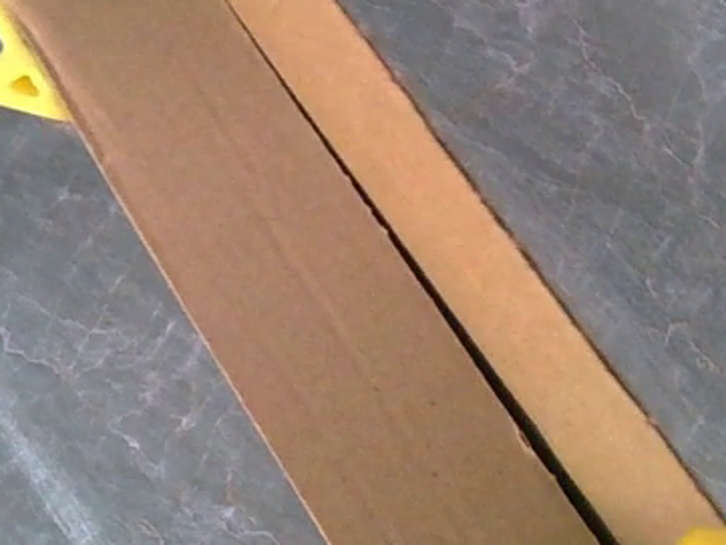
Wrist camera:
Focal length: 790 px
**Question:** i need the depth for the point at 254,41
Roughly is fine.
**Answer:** 15 cm.

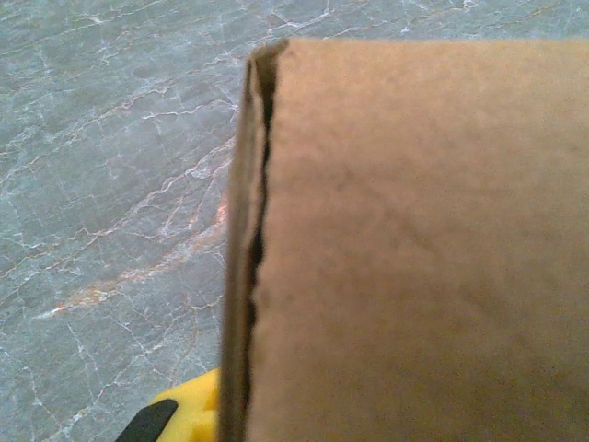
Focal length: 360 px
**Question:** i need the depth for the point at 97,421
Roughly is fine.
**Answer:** 15 cm.

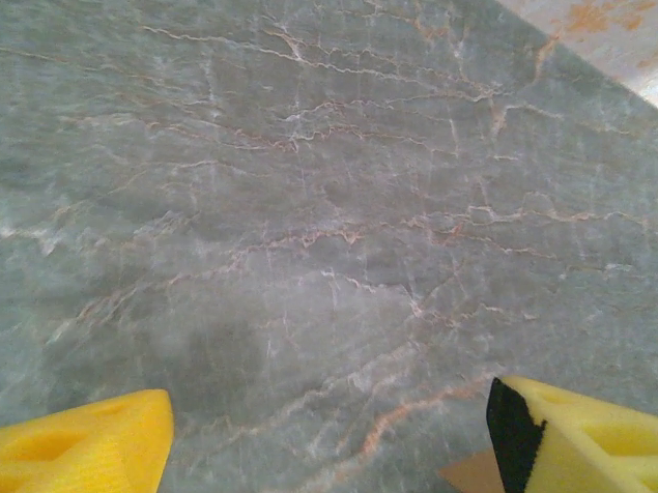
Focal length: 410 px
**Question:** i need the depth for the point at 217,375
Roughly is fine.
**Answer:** 17 cm.

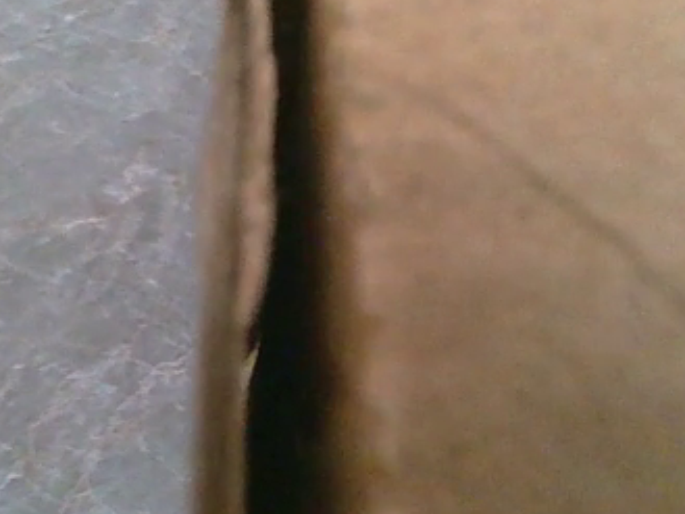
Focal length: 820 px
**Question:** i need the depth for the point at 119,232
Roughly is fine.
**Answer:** 29 cm.

